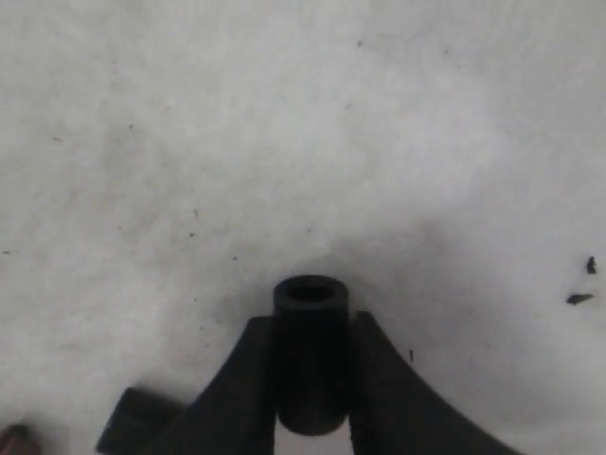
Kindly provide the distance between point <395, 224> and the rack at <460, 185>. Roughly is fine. I can't spot any rack.
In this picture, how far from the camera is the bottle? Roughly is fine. I don't see any bottle in this image.
Of the two, the black sleeve and point <340, 219>, which one is farther back? Point <340, 219>
